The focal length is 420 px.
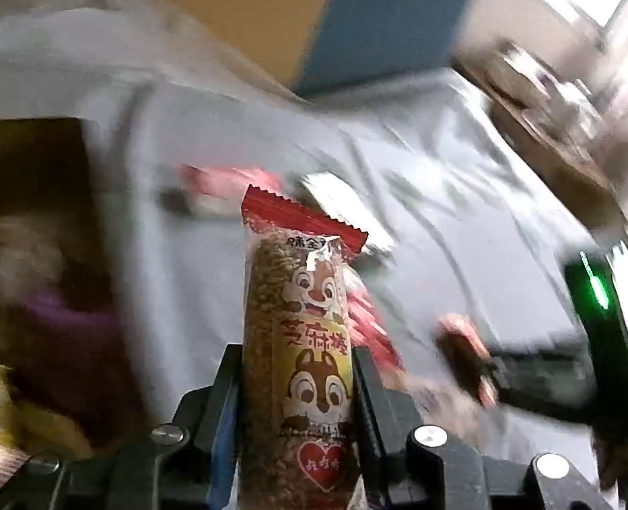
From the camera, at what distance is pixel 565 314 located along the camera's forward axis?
455 millimetres

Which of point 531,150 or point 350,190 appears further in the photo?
point 531,150

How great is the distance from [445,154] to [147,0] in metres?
0.712

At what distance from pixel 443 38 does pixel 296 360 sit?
107.4cm

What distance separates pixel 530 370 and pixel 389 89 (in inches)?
33.30

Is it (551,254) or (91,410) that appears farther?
(551,254)

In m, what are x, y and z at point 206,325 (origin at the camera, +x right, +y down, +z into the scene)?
(-0.065, 0.043, 0.242)

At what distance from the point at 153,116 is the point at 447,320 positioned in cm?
33.0

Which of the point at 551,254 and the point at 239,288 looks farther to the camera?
the point at 551,254

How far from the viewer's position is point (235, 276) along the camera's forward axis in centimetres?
27.9

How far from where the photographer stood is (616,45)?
4.112ft

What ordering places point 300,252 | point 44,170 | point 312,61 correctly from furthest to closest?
point 312,61 > point 44,170 > point 300,252

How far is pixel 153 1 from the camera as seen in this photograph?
71.8 cm

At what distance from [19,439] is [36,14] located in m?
0.548

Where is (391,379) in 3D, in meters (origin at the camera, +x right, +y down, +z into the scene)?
(0.050, 0.079, 0.253)

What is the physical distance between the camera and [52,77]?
34.1cm

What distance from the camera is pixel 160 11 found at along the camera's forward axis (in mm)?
730

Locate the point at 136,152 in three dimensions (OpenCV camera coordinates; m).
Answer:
(-0.146, -0.084, 0.311)

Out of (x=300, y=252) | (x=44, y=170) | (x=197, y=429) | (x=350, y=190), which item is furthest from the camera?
(x=350, y=190)

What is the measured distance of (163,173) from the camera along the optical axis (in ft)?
1.023

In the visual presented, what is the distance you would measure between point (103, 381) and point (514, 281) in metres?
0.439

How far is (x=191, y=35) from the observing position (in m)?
0.769

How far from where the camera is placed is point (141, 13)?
2.183ft
